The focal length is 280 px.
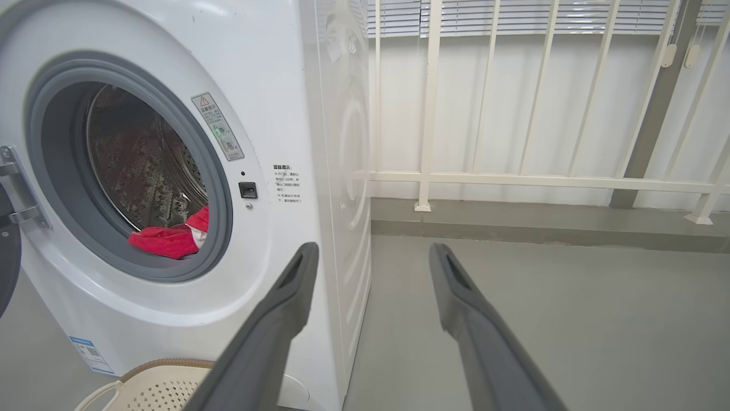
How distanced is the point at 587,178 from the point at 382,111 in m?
0.855

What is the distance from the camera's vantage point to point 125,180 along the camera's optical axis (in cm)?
54.7

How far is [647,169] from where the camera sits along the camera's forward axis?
3.531 ft

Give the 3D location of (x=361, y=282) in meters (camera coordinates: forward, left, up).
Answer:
(0.647, 0.000, -0.184)

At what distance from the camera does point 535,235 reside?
1.051m

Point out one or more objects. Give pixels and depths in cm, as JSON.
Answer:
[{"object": "white railing", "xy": [513, 176], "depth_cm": 108.0}]

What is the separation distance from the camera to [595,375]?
0.547 m

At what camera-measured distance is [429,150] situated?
42.57 inches

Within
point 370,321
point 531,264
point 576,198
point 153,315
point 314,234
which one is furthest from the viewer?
point 576,198

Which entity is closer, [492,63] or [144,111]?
[144,111]

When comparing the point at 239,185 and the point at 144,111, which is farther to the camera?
the point at 144,111

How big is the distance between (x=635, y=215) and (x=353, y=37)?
4.355 ft

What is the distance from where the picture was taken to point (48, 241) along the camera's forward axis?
17.91 inches

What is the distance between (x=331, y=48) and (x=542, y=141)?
1.070 metres

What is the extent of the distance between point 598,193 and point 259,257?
1405mm

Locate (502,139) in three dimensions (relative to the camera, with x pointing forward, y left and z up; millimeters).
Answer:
(1114, -569, 256)

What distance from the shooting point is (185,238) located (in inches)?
20.04

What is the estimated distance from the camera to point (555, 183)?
1.079 m
